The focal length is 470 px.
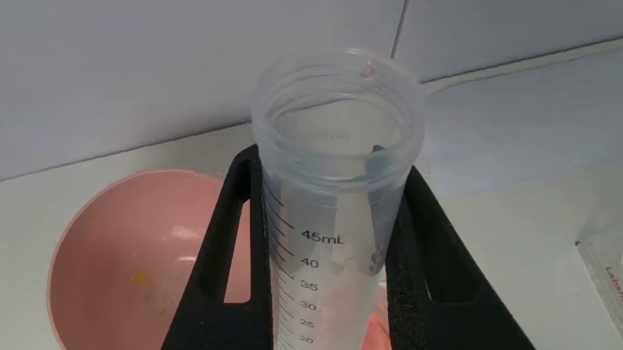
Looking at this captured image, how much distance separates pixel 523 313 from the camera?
0.368 meters

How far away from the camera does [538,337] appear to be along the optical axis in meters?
0.361

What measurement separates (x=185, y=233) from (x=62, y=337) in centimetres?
11.6

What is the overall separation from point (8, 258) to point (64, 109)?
0.482 ft

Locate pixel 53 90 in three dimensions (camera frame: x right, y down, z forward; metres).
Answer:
(-0.183, -0.060, 0.316)

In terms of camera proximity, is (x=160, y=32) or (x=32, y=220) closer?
(x=160, y=32)

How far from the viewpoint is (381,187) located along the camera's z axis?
0.096 m

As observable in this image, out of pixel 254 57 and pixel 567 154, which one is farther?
pixel 567 154

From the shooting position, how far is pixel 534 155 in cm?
41.5

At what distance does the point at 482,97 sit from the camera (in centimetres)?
43.6

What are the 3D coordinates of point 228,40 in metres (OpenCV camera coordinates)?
(-0.059, -0.095, 0.325)

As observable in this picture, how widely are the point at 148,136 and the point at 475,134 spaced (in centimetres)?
29.0

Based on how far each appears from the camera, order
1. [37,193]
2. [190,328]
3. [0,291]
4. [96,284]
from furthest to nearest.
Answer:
[37,193] > [0,291] > [96,284] > [190,328]

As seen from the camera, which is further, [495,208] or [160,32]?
[495,208]

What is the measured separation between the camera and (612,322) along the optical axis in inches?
14.36

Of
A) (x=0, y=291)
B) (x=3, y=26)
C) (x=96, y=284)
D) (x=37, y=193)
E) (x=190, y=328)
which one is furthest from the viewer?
(x=37, y=193)

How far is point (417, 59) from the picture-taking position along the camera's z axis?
16.30 inches

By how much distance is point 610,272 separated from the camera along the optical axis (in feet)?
1.233

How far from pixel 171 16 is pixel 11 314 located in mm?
276

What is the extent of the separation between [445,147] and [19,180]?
385 mm

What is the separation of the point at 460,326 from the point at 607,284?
1.206 feet

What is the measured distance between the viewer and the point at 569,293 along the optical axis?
0.373m

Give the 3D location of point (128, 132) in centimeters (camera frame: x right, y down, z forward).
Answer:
(-15.8, -3.6, 39.2)
